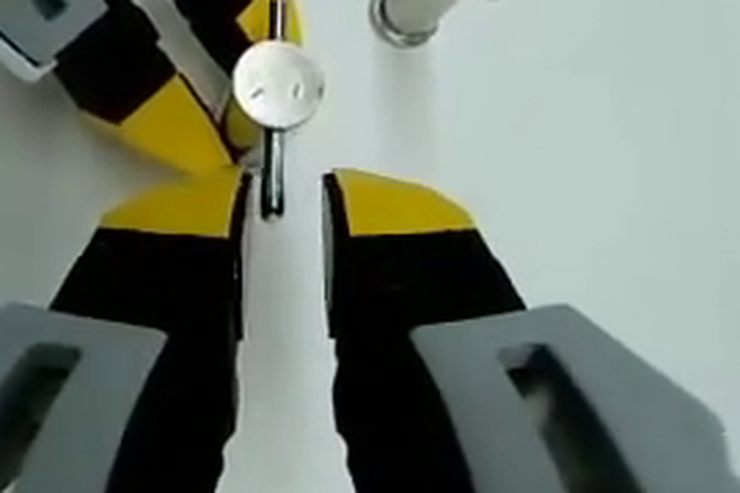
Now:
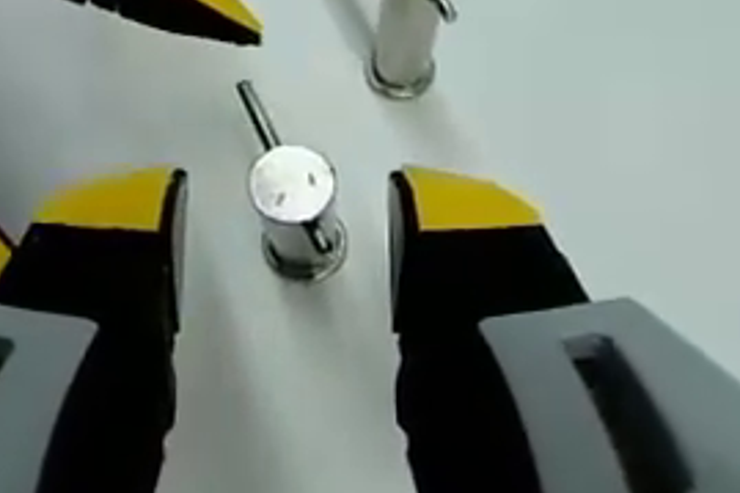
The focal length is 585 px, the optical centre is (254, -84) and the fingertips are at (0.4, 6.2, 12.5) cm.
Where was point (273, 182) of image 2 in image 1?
[257, 74]
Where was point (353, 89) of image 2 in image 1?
[357, 11]
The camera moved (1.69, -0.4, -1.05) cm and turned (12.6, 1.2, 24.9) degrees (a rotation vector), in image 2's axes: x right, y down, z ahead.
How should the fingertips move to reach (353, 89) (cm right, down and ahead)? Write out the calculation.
In image 1: (357, 11)
Lens distortion: small
Corrected for the turn = (357, 11) rotated by (-12.6, -1.2, -24.9) degrees = (410, 91)
Shift in x = 410 − 353 = 57 px
Pixels from centre = 410 − 254 = 156 px
Depth = (focal length × move right − pixels from centre × move ahead) ÷ shift = (585 × 1.69 − 156 × (-1.05)) ÷ 57 = (988.65 − (-163.8)) ÷ 57 = 1152.45 ÷ 57 = 20.2 cm
Right of the camera ≈ 3.5 cm
Down from the camera ≈ 6.2 cm
Offset = (right, down, depth) − fingertips = (3.5, 6.2, 20.2) − (0.4, 6.2, 12.5) = (3.1, 0.0, 7.7) cm
Is that point where the fingertips would close? no
